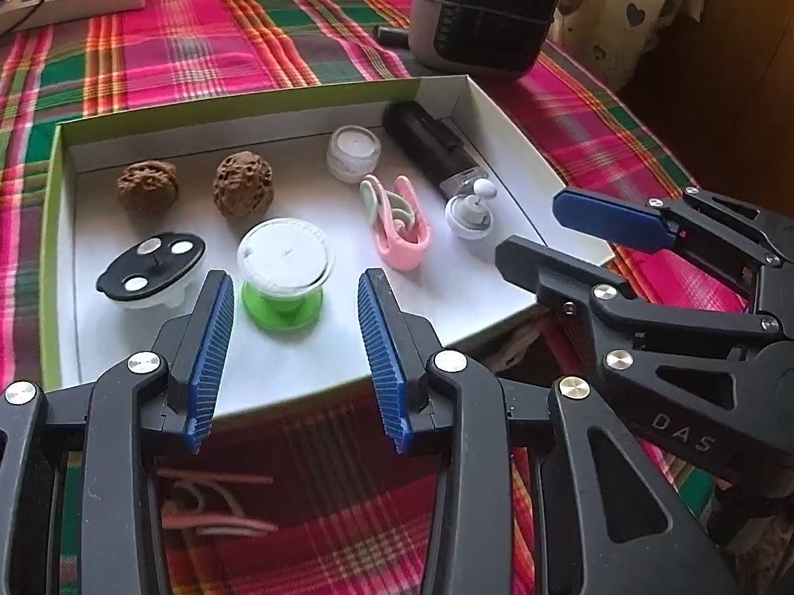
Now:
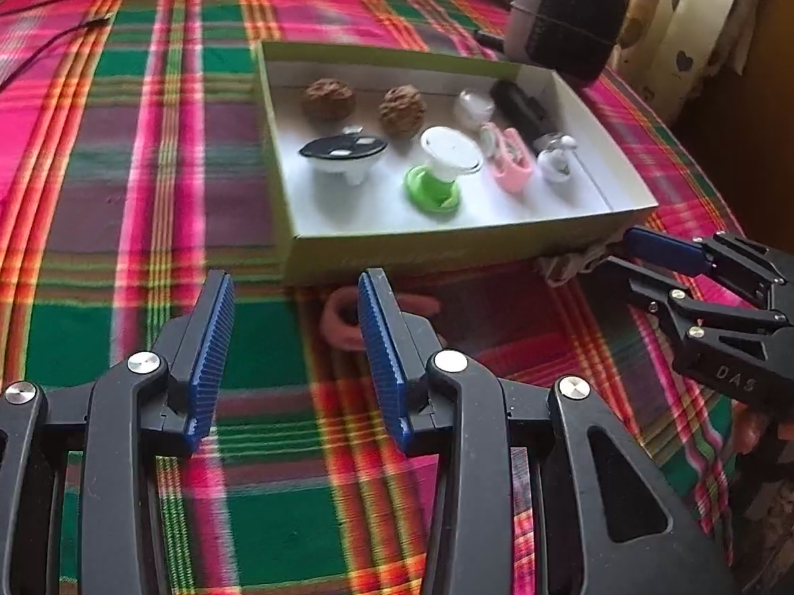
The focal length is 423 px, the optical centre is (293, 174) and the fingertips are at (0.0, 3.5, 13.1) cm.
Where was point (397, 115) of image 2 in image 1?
[228, 198]
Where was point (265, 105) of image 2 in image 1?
[51, 222]
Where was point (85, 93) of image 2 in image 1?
out of view
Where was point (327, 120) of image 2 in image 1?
[145, 214]
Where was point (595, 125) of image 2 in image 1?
[523, 142]
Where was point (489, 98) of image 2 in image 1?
[374, 136]
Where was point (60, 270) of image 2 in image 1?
out of view
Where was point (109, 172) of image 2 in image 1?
out of view
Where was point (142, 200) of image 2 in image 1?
out of view
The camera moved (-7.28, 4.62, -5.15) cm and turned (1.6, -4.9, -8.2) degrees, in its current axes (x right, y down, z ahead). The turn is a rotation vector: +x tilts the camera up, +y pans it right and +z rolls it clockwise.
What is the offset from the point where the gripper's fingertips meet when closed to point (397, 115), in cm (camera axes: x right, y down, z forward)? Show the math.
Same point in image 1: (228, 198)
Lens distortion: small
With the camera's turn undone = (228, 198) rotated by (-1.6, 4.9, 8.2) degrees = (261, 203)
Parallax in x = 261 - 397 = -136 px
Pixels from centre = 261 - 293 = -32 px
Depth = (focal length * move right - pixels from centre * move ahead) / parallax = (423 * (-7.28) - (-32) * (-5.15)) / (-136) = (-3079.44 - 164.8) / (-136) = -3244.24 / (-136) = 23.9 cm
Right of the camera ~ 6.0 cm
Down from the camera ~ -3.4 cm
From the fingertips = (right, down, depth) - fingertips = (6.0, -3.4, 23.9) - (0.0, 3.5, 13.1) = (6.0, -6.9, 10.8) cm
Is that point where the fingertips would close? no
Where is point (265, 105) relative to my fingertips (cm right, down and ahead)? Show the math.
Same point in image 1: (51, 222)
Lens distortion: too large to triangulate
Depth by eye ~ 19.9 cm
Right of the camera = (x - centre x) * depth / focal length = (265 - 293) * 19.9 / 423 = -1.3 cm
Down from the camera = (y - centre y) * depth / focal length = (105 - 174) * 19.9 / 423 = -3.2 cm
From the fingertips = (right, down, depth) - fingertips = (-1.3, -3.2, 19.9) - (0.0, 3.5, 13.1) = (-1.3, -6.7, 6.8) cm
Is that point where the fingertips would close? no
